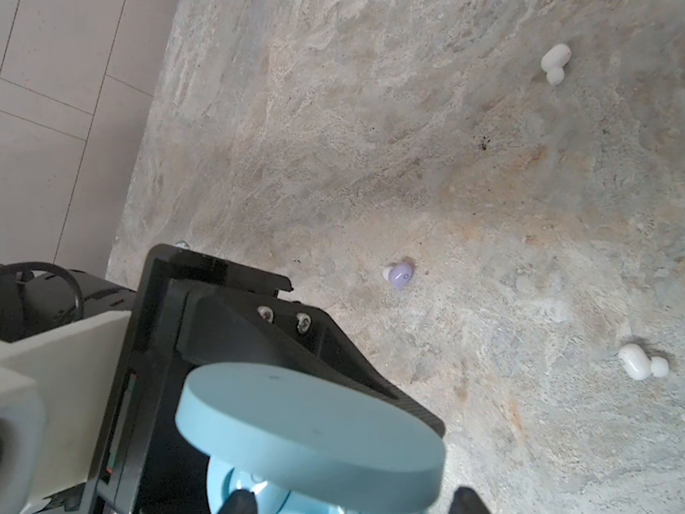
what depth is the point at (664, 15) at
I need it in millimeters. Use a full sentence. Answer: From where the picture was taken, the point at (664, 15) is about 328 mm away.
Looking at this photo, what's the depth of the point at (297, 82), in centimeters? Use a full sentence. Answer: From the lens, the point at (297, 82) is about 52.7 cm away.
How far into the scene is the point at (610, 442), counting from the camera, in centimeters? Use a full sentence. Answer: The point at (610, 442) has a depth from the camera of 31.3 cm.
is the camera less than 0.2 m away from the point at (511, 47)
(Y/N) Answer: N
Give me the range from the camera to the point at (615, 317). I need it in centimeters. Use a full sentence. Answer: The distance from the camera to the point at (615, 317) is 32.1 cm.
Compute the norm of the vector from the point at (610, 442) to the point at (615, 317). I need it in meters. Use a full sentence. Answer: The 3D distance between the point at (610, 442) and the point at (615, 317) comes to 0.077 m.
